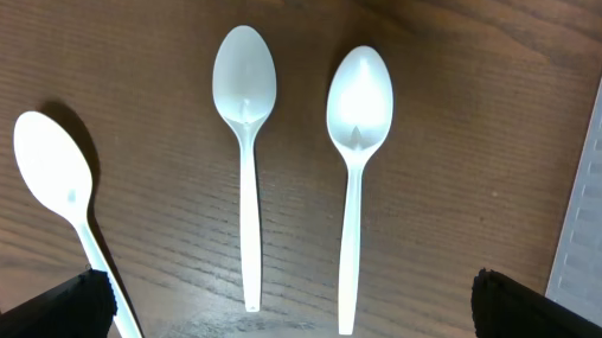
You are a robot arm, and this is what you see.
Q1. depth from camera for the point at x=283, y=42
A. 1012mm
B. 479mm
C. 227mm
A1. C.

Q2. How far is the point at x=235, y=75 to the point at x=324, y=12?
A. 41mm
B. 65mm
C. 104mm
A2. B.

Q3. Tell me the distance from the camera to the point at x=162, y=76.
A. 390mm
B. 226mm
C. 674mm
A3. B.

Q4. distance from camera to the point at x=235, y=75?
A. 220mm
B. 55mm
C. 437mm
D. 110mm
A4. A.

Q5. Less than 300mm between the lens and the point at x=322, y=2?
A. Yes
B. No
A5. A.

